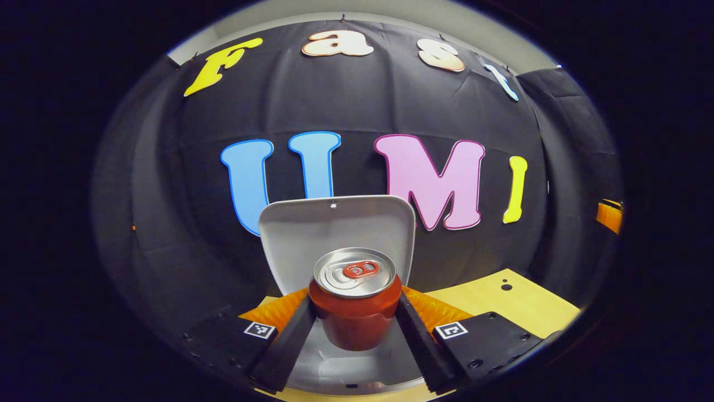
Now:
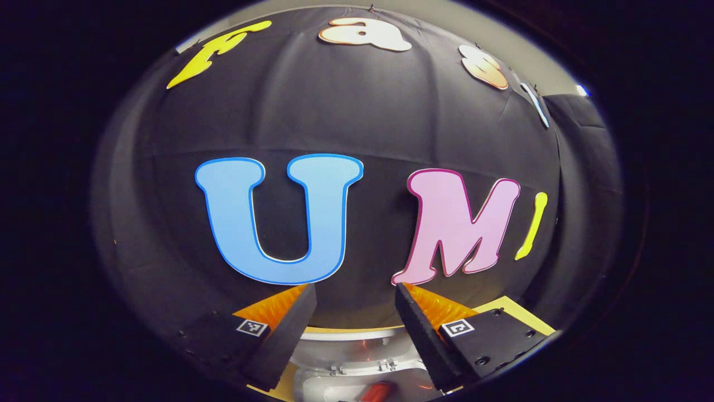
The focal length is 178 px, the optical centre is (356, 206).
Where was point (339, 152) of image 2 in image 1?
[324, 130]
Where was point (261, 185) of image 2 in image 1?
[271, 156]
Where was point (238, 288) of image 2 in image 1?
[249, 250]
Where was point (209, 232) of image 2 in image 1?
[228, 198]
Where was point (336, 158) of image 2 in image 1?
[321, 133]
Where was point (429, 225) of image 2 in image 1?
[398, 178]
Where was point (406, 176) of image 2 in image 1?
[373, 141]
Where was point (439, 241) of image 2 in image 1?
[411, 192]
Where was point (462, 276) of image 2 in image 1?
[445, 232]
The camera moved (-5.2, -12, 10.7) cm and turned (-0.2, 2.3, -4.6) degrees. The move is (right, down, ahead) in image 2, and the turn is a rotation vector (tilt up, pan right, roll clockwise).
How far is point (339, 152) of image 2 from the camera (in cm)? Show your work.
Same point in image 1: (324, 130)
Lens distortion: too large to triangulate
Estimated depth ≈ 29.4 cm
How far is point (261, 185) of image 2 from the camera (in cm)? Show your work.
Same point in image 1: (271, 156)
Lens distortion: too large to triangulate
Estimated depth ≈ 28.2 cm
